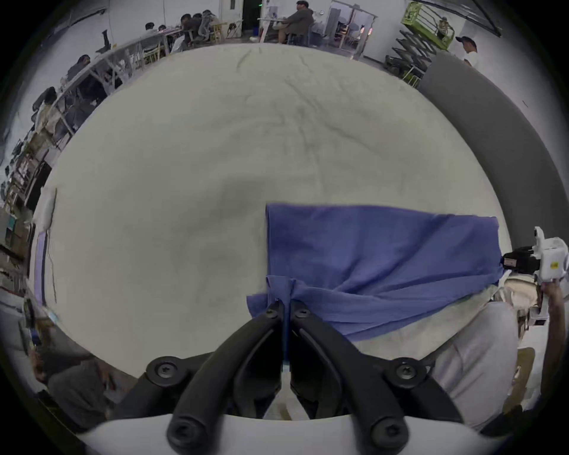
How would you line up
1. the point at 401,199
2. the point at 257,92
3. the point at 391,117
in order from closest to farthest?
the point at 401,199 → the point at 257,92 → the point at 391,117

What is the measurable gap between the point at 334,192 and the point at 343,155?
0.078 m

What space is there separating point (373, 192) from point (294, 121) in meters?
0.174

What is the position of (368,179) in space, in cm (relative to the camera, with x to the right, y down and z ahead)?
(12.4, -7.2, 22.6)

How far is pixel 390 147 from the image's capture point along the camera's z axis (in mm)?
272

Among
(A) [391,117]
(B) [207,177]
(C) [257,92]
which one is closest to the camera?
(B) [207,177]

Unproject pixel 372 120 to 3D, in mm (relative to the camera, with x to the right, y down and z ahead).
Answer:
(201, -247, 304)

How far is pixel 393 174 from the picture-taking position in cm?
24.2

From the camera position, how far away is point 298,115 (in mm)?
262

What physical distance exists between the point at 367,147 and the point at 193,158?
28.3 centimetres

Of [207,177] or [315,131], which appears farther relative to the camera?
[315,131]

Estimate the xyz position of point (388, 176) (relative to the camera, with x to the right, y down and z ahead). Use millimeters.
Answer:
(172, -86, 237)

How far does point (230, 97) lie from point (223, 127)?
0.114 metres

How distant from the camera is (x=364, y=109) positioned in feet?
1.056

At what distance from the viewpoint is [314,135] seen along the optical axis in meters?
0.243

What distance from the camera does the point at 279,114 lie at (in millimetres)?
255

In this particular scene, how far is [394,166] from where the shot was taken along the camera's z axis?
0.825 feet

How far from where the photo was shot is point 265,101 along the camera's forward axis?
27.0 cm

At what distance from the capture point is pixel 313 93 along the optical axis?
0.310 metres

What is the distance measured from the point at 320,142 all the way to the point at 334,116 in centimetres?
10.6

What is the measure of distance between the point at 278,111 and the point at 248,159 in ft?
0.448

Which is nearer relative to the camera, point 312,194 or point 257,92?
point 312,194

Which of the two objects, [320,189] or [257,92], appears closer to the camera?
[320,189]
